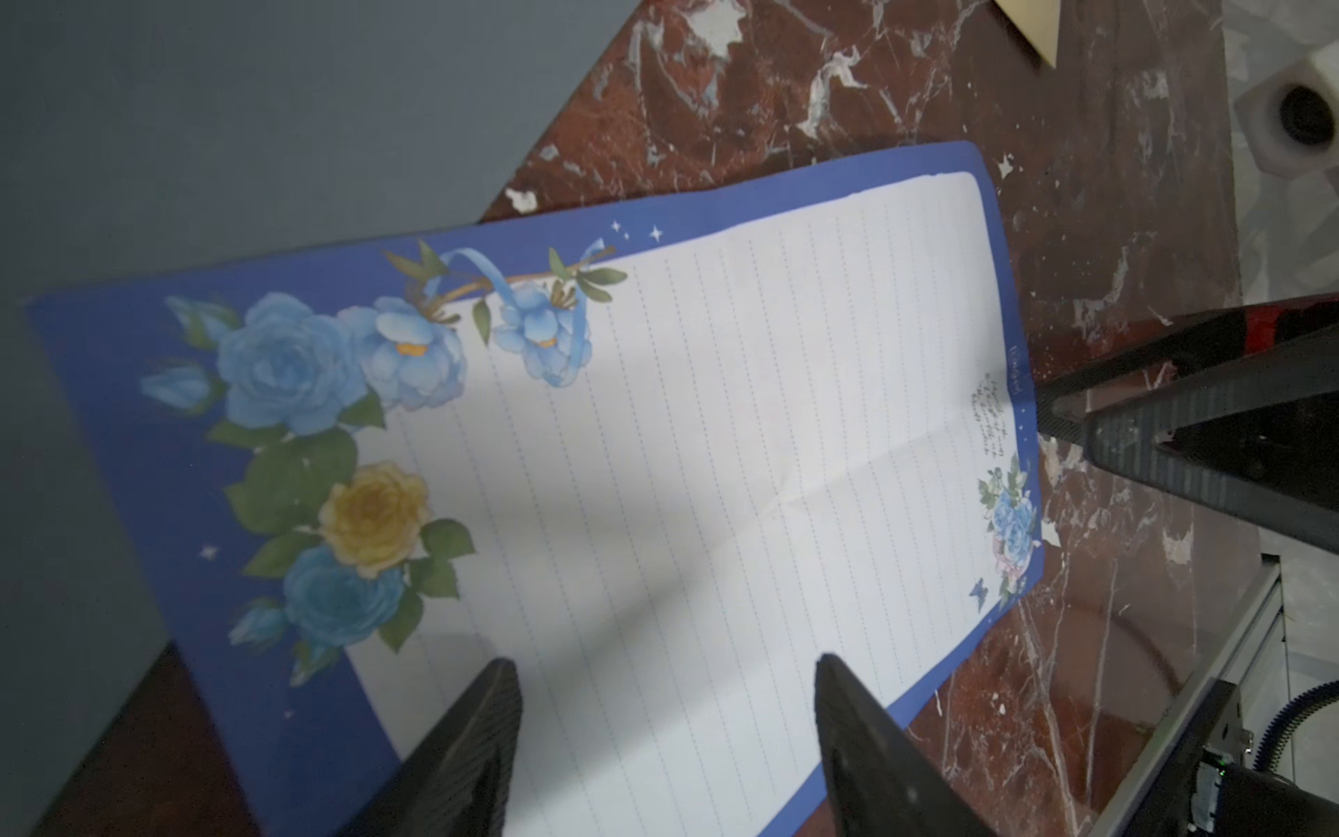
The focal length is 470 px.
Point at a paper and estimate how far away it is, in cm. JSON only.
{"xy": [694, 472], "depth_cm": 12.3}
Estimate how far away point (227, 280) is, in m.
0.077
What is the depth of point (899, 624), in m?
0.164
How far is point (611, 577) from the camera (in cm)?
11.1
